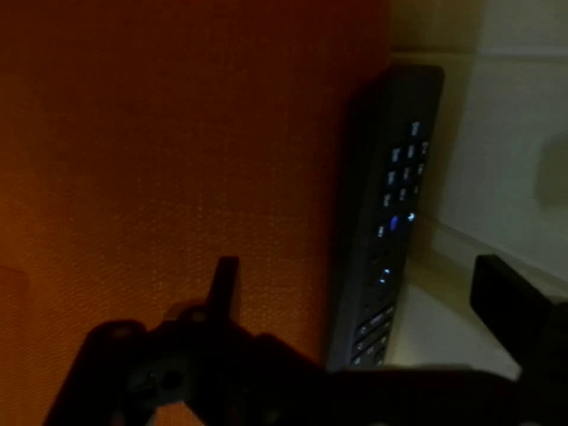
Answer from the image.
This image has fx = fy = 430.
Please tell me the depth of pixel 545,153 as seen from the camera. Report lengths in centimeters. 17.6 cm from the camera.
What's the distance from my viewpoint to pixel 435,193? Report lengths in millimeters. Roughly 227 mm from the viewpoint.
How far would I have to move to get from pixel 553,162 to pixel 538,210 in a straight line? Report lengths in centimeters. Estimated: 2.1 cm.
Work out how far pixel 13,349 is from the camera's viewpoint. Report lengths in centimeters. 32.7 cm.
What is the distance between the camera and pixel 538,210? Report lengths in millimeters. About 184 mm from the camera.
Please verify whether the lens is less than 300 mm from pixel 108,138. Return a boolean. true
